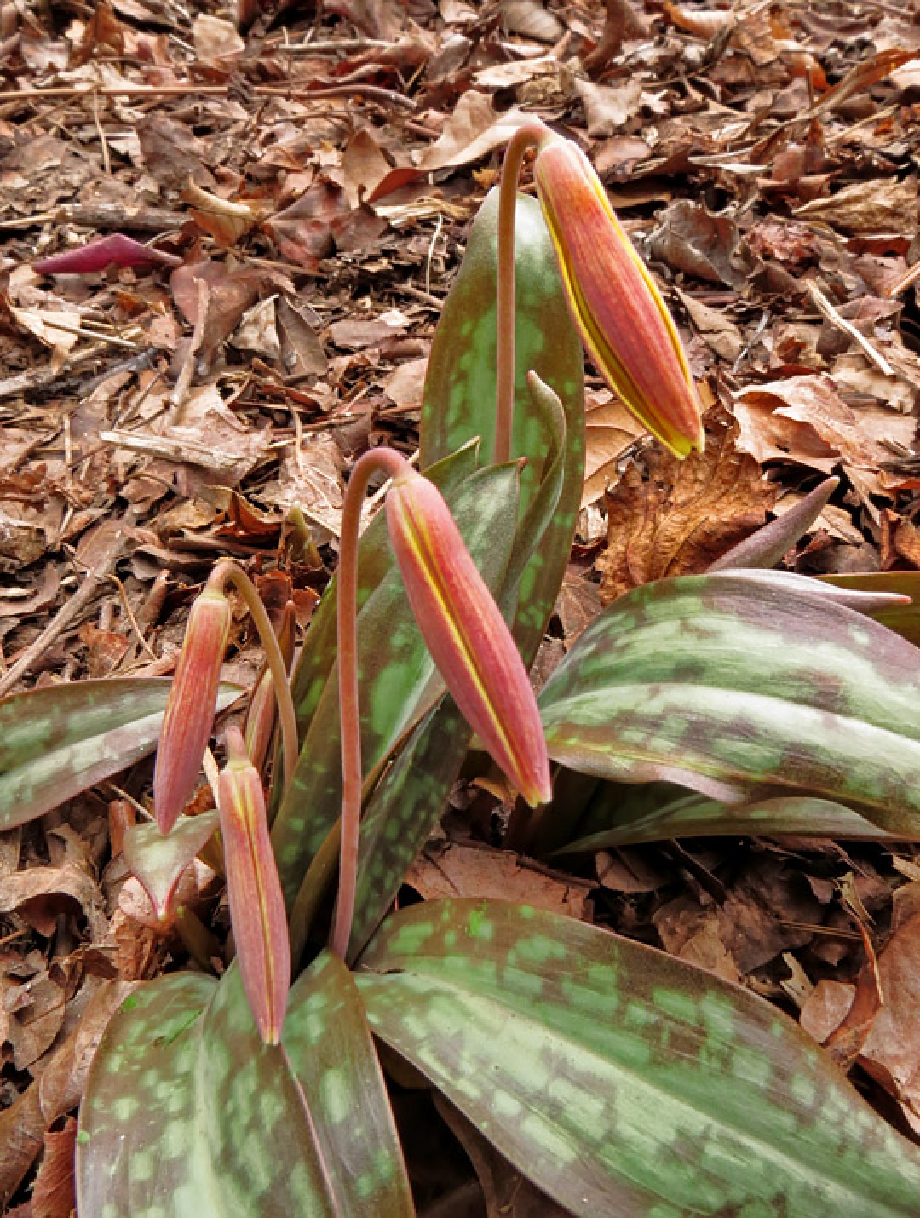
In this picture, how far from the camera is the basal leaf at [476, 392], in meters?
I'd say 0.224 meters.
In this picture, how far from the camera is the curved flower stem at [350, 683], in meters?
I'd say 0.174 meters.
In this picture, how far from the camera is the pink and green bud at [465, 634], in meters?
I'd say 0.156 meters.
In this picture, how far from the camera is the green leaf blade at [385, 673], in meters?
I'd say 0.198 meters.
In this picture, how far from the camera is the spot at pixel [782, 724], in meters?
I'd say 0.180 meters.
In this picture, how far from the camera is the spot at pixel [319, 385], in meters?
I'd say 0.323 meters.
